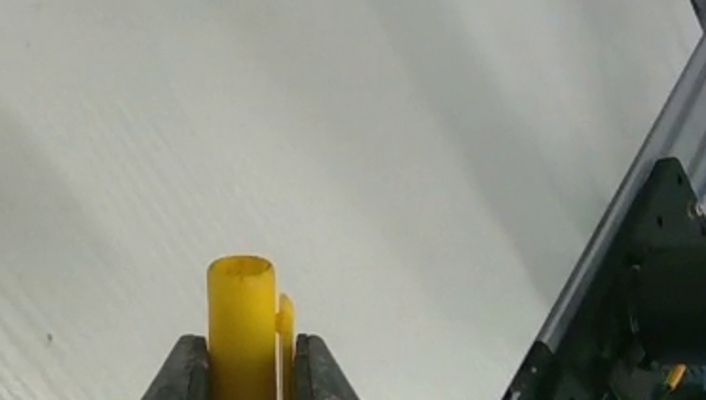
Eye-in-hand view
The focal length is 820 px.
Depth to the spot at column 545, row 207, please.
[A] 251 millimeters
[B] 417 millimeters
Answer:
B
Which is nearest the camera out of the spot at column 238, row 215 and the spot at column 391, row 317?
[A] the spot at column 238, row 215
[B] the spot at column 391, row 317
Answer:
A
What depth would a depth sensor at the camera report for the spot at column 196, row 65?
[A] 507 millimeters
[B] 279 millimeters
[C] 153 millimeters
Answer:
B
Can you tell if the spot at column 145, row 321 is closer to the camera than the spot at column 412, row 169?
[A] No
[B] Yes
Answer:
B
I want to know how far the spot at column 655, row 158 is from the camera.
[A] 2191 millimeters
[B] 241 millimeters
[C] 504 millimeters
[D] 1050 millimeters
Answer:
C
